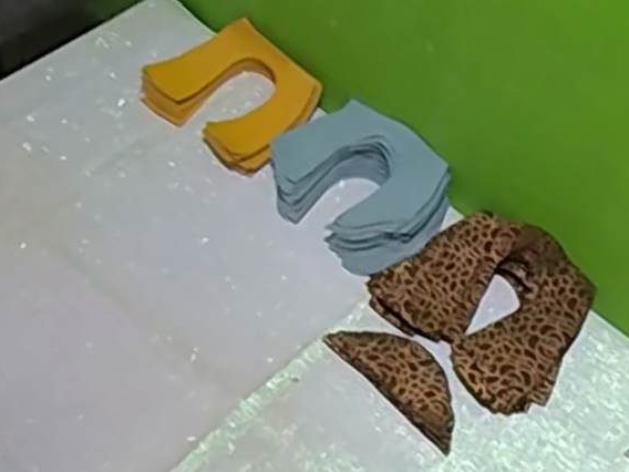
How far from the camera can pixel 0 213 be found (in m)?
0.803

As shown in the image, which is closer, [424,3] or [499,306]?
[424,3]

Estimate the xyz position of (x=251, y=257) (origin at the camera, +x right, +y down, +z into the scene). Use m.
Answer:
(-0.055, 0.019, 0.773)

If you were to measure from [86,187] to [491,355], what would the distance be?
39.3 centimetres

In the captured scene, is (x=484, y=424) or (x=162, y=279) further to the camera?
(x=162, y=279)

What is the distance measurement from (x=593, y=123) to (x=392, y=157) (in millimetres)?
203

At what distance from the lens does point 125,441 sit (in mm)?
670

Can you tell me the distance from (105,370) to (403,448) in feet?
0.804

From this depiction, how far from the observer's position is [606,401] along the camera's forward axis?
0.699 m

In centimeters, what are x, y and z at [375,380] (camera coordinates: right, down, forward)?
(4.8, 11.4, 69.1)

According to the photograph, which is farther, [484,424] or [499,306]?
[499,306]

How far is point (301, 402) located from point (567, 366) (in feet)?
0.721

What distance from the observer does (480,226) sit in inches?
29.68

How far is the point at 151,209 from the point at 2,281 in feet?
0.462

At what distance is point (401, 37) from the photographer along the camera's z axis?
2.400 feet

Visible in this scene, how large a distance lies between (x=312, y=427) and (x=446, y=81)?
0.985 feet

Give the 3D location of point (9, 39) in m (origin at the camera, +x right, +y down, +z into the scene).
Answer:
(-0.329, -0.212, 0.952)

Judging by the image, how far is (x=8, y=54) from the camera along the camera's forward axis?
0.954 metres

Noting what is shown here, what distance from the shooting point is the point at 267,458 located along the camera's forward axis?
0.661 metres

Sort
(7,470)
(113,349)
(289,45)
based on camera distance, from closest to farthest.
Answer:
(7,470) → (113,349) → (289,45)

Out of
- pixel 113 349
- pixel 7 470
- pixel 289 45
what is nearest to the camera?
pixel 7 470

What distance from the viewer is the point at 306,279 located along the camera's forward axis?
75.9 cm

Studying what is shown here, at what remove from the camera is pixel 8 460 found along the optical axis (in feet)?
2.155
